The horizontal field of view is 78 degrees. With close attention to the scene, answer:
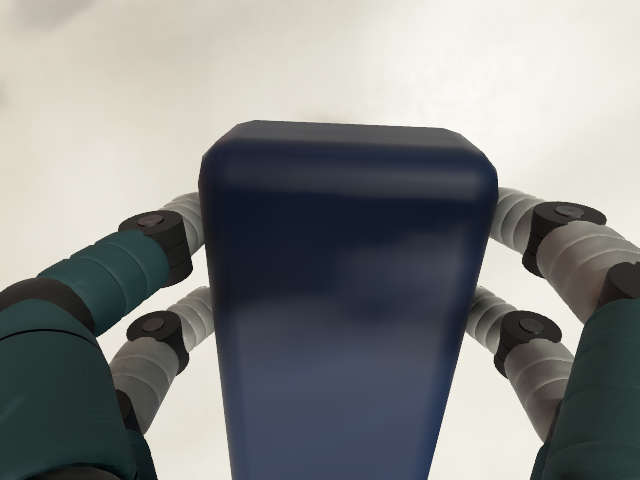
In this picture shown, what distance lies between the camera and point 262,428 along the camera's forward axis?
0.474 feet

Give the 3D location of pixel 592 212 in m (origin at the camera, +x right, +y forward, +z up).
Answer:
(0.069, 0.100, 0.007)

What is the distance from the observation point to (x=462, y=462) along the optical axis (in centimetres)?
77.9

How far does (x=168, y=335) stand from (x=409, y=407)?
0.273 feet

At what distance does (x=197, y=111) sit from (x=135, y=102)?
79 millimetres

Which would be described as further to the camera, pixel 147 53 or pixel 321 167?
pixel 147 53

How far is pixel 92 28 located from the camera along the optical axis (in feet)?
1.536

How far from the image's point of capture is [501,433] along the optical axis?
737 millimetres

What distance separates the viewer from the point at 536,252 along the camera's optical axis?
102mm

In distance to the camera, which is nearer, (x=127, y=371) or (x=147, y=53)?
(x=127, y=371)

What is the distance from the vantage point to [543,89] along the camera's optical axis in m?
0.472

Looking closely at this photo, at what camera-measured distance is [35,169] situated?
551 millimetres

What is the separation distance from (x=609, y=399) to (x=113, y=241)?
0.098m

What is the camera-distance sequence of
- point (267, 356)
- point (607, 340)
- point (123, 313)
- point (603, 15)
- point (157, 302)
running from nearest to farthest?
1. point (607, 340)
2. point (123, 313)
3. point (267, 356)
4. point (603, 15)
5. point (157, 302)

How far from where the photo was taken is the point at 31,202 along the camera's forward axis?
57.4cm

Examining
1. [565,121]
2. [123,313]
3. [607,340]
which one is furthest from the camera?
[565,121]

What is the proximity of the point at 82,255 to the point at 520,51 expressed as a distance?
1.685 feet

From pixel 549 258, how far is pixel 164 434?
873 mm

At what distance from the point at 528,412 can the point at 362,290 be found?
0.053 meters

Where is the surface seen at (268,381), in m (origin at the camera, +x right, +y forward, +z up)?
(-0.017, 0.134, -0.048)

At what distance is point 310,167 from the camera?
0.102 metres

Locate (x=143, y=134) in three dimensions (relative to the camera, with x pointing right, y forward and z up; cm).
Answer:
(-23.2, 52.1, 13.9)

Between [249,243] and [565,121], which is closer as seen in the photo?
[249,243]
